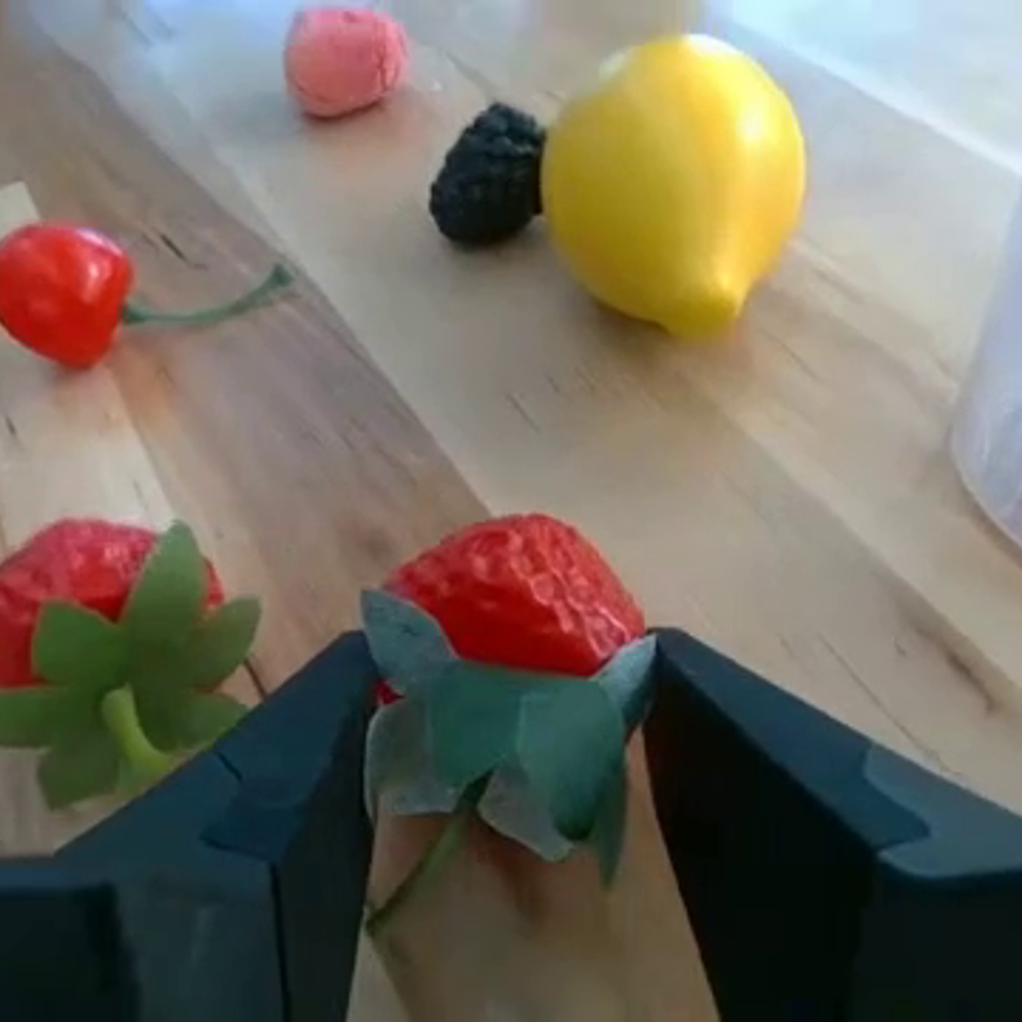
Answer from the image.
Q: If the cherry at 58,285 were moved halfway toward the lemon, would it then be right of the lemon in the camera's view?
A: No
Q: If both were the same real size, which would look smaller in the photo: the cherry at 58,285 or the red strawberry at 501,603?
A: The cherry
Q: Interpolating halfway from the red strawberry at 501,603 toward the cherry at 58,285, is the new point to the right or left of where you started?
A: Left
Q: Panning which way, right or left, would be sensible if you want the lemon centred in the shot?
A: Right
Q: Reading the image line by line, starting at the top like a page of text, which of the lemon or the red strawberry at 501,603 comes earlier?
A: The lemon
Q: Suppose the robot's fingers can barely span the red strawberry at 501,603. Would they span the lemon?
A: No
